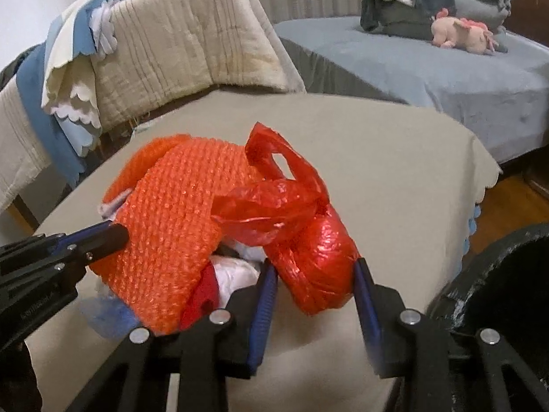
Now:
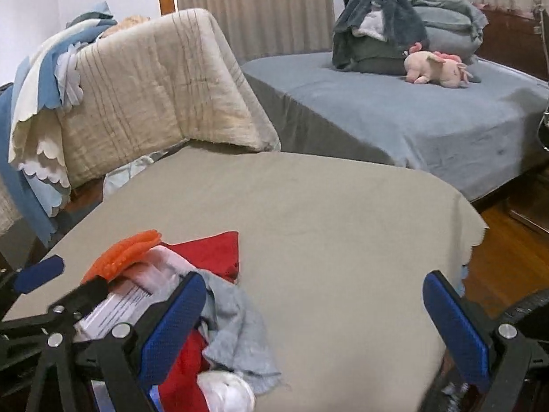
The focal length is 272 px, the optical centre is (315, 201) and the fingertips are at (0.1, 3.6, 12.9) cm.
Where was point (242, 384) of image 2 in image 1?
[251, 269]
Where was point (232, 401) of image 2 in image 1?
[239, 280]
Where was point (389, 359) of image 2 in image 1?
[395, 262]
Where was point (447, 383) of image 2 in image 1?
[451, 290]
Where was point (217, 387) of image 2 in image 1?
[227, 268]
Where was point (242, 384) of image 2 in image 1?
[250, 269]
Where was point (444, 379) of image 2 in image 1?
[450, 284]
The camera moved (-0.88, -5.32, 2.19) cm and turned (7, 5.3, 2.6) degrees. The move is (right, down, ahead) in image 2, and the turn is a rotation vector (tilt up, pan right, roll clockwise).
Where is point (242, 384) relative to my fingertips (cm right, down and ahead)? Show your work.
Same point in image 1: (251, 269)
Lens distortion: too large to triangulate
Estimated depth ≈ 15.3 cm
Right of the camera ≈ -5.1 cm
Down from the camera ≈ 12.8 cm
Offset = (right, down, depth) − fingertips = (-5.1, 12.8, 15.3) − (0.1, 3.6, 12.9) = (-5.2, 9.2, 2.4) cm
Is that point where the fingertips would close? no
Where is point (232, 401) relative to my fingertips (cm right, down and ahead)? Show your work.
Same point in image 1: (239, 280)
Lens distortion: too large to triangulate
Estimated depth ≈ 13.3 cm
Right of the camera ≈ -5.3 cm
Down from the camera ≈ 12.8 cm
Offset = (right, down, depth) − fingertips = (-5.3, 12.8, 13.3) − (0.1, 3.6, 12.9) = (-5.4, 9.2, 0.4) cm
Is that point where the fingertips would close? no
